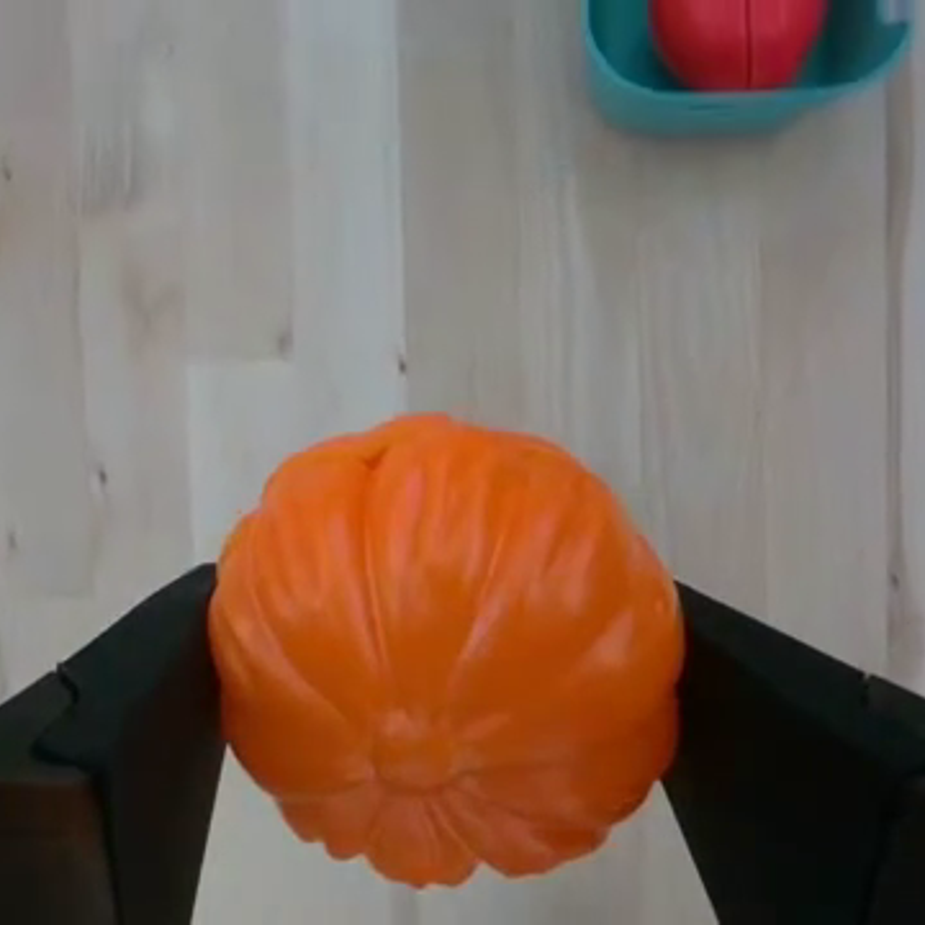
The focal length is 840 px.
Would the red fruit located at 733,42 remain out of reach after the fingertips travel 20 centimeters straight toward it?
Yep.
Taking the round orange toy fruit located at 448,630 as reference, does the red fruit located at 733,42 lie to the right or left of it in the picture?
Right.
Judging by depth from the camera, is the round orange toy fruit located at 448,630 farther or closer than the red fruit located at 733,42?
Closer.
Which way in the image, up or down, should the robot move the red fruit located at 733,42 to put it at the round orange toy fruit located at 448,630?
Down.
